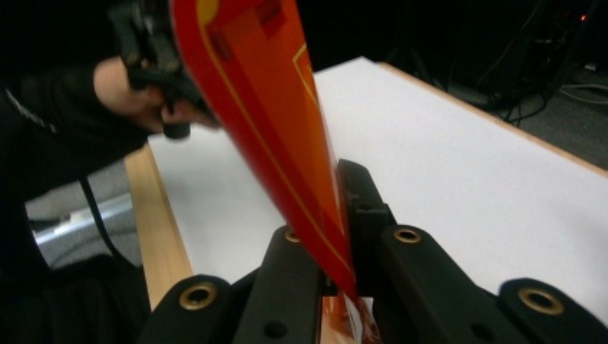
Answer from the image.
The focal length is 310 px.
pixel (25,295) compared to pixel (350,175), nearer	pixel (350,175)
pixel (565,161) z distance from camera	42.4 centimetres
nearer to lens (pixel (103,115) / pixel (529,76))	pixel (103,115)
